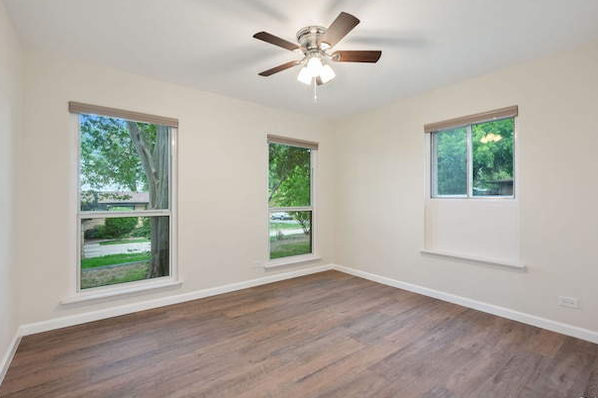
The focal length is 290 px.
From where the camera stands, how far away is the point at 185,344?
2.48m

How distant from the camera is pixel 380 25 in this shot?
2.21 meters

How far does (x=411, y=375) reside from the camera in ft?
6.65

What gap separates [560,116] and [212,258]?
12.9 feet

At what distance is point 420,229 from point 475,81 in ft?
5.89

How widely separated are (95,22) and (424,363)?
11.7 ft

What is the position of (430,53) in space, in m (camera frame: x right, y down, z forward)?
(1.20, -1.32, 2.63)

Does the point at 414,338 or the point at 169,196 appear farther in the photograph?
the point at 169,196

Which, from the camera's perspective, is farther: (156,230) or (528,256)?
(156,230)

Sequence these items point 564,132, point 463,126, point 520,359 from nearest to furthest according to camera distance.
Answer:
1. point 520,359
2. point 564,132
3. point 463,126

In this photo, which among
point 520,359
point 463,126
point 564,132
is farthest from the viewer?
point 463,126

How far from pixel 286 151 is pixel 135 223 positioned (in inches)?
88.8

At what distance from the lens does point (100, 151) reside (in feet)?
9.97

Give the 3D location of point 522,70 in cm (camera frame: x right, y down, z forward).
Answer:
(218, -125, 280)

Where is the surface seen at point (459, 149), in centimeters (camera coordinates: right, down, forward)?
(190, -58, 340)

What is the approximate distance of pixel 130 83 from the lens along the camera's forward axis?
3.10 meters

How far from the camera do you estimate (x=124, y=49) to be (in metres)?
2.61

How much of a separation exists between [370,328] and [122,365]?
6.77ft

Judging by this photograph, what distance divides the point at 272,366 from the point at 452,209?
104 inches

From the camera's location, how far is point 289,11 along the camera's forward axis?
2061 mm

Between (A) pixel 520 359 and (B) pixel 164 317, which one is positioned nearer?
(A) pixel 520 359

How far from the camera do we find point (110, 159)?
3.09 metres

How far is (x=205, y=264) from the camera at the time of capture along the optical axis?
3.64 meters
